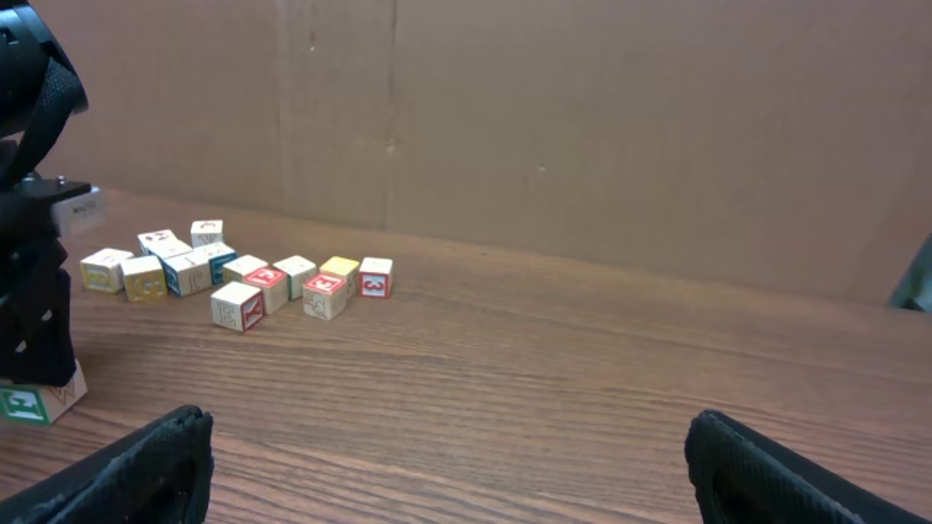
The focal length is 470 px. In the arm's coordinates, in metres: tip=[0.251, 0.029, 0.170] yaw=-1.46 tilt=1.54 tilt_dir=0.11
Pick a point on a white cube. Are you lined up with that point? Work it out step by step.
White cube: at (299, 268)
Spot straight below the gripper: below the image
Offset right in the image ≈ -0.145 m
Offset up in the image ≈ 0.336 m
Image right, in the arm's axes = (cos(yaw), sin(yaw)) = (cos(-1.46), sin(-1.46)) = (0.111, -0.994)
Image up, in the arm's axes = (-sin(yaw), cos(yaw)) = (0.994, 0.111)
Move = offset right × image right + offset up × image up = -0.145 × (0.111, -0.994) + 0.336 × (0.994, 0.111) = (0.318, 0.181) m
Goal = tip + move = (0.251, 0.029) + (0.318, 0.181) = (0.569, 0.210) m
Distance to move = √(0.318² + 0.181²) = 0.366 m
Lined up (within 0.02 m)? 0.366 ≥ 0.02, so no
